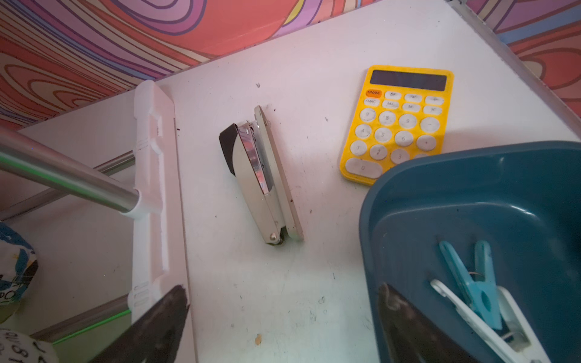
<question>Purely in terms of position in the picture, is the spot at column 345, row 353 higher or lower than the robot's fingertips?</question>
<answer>lower</answer>
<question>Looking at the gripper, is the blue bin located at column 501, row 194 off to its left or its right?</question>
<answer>right</answer>
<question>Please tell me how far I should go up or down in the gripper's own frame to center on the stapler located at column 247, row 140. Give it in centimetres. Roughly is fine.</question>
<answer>2 cm up</answer>
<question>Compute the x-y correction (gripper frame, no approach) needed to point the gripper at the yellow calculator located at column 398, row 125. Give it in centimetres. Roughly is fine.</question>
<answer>12 cm right, 4 cm up</answer>
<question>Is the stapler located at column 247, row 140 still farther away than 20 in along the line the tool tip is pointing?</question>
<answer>no</answer>
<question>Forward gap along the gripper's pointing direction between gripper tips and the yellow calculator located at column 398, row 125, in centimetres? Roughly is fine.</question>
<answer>15 cm</answer>
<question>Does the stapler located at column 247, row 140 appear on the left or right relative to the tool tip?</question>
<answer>left</answer>
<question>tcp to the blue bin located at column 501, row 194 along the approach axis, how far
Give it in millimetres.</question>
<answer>83 mm</answer>
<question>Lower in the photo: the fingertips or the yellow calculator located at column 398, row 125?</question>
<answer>the fingertips</answer>
